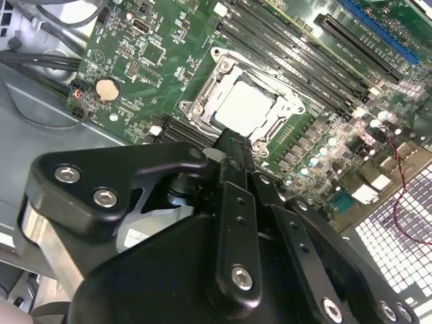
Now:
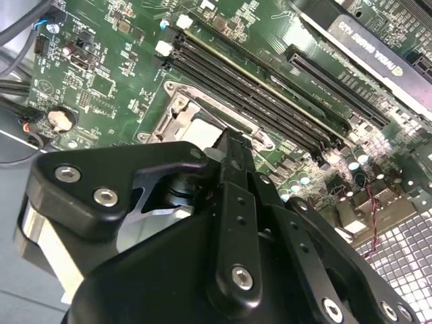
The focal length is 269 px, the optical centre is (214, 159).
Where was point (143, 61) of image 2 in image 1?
[194, 29]
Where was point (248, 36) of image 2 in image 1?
[287, 4]
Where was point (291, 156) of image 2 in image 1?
[318, 119]
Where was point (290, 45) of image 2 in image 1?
[321, 12]
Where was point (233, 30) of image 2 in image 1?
[275, 0]
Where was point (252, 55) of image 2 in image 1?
[289, 21]
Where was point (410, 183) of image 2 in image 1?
[422, 138]
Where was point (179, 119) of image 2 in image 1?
[222, 83]
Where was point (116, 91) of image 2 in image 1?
[165, 59]
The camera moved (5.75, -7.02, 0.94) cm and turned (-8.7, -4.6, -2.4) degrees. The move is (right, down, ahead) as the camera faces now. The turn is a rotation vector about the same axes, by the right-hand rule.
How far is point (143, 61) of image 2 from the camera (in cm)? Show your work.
In image 1: (194, 29)
Lens distortion: small
Without the rotation = (194, 29) rotated by (8.7, 4.6, 2.4) degrees = (222, -26)
Shift in y = -26 − 61 = -87 px
Pixels from centre = -26 − 159 = -185 px
Depth = (focal length × move down − pixels from centre × move ahead) ÷ shift = (269 × (-7.02) − (-185) × 0.94) ÷ (-87) = (-1888.38 − (-173.9)) ÷ (-87) = -1714.48 ÷ (-87) = 19.7 cm
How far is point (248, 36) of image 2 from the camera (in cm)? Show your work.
In image 1: (287, 4)
Lens distortion: small
Without the rotation = (287, 4) rotated by (8.7, 4.6, 2.4) degrees = (329, -58)
Shift in y = -58 − 36 = -94 px
Pixels from centre = -58 − 159 = -217 px
Depth = (focal length × move down − pixels from centre × move ahead) ÷ shift = (269 × (-7.02) − (-217) × 0.94) ÷ (-94) = (-1888.38 − (-203.98)) ÷ (-94) = -1684.4 ÷ (-94) = 17.9 cm
